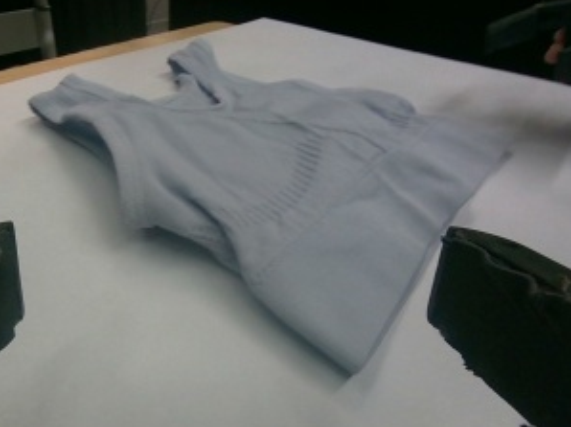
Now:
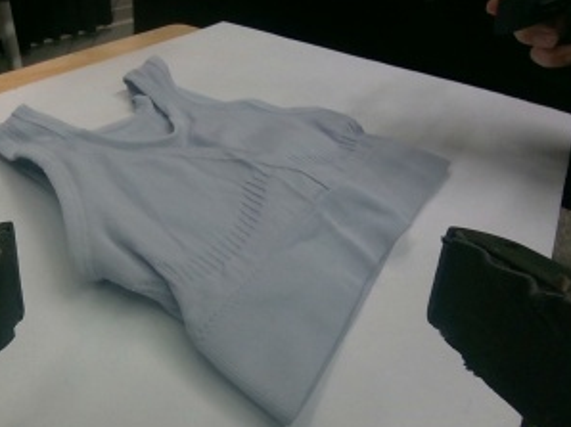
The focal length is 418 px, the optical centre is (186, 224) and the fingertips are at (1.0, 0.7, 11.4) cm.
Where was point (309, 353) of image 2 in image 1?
[373, 305]
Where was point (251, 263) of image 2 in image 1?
[309, 215]
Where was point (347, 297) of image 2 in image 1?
[410, 258]
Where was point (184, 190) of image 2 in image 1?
[236, 148]
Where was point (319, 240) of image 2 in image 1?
[378, 200]
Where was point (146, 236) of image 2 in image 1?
[200, 184]
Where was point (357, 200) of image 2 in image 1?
[417, 165]
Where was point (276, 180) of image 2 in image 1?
[332, 142]
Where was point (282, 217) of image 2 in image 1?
[339, 175]
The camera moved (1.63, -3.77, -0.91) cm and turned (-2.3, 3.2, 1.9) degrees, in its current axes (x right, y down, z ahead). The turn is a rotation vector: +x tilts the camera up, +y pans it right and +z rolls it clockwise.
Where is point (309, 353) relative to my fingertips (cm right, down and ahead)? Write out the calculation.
In image 1: (373, 305)
Lens distortion: small
Without the rotation = (373, 305) rotated by (2.3, -3.2, -1.9) degrees = (347, 280)
Shift in y = 280 − 353 = -73 px
Pixels from centre = 280 − 224 = 56 px
Depth = (focal length × move down − pixels from centre × move ahead) / shift = (418 × (-3.77) − 56 × (-0.91)) / (-73) = (-1575.86 − (-50.96)) / (-73) = -1524.9 / (-73) = 20.9 cm
Right of the camera = (x − centre x) × depth / focal length = (309 − 186) × 20.9 / 418 = 6.1 cm
Down from the camera = (y − centre y) × depth / focal length = (353 − 224) × 20.9 / 418 = 6.5 cm
From the fingertips = (right, down, depth) − fingertips = (6.1, 6.5, 20.9) − (1.0, 0.7, 11.4) = (5.1, 5.8, 9.5) cm
Between the fingers? no
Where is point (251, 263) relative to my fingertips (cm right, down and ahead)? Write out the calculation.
In image 1: (309, 215)
Lens distortion: small
Without the rotation = (309, 215) rotated by (2.3, -3.2, -1.9) degrees = (284, 195)
Shift in y = 195 − 263 = -68 px
Pixels from centre = 195 − 224 = -29 px
Depth = (focal length × move down − pixels from centre × move ahead) / shift = (418 × (-3.77) − (-29) × (-0.91)) / (-68) = (-1575.86 − 26.39) / (-68) = -1602.25 / (-68) = 23.6 cm
Right of the camera = (x − centre x) × depth / focal length = (251 − 186) × 23.6 / 418 = 3.7 cm
Down from the camera = (y − centre y) × depth / focal length = (263 − 224) × 23.6 / 418 = 2.2 cm
From the fingertips = (right, down, depth) − fingertips = (3.7, 2.2, 23.6) − (1.0, 0.7, 11.4) = (2.7, 1.5, 12.2) cm
Between the fingers? no
